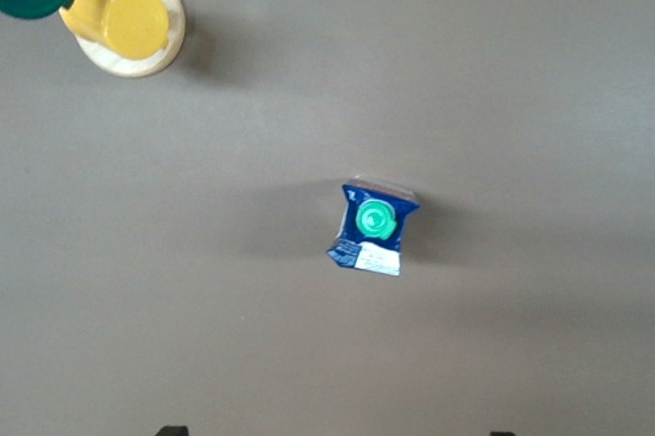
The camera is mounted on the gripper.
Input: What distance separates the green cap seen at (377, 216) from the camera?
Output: 440 mm
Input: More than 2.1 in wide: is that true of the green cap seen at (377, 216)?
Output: no
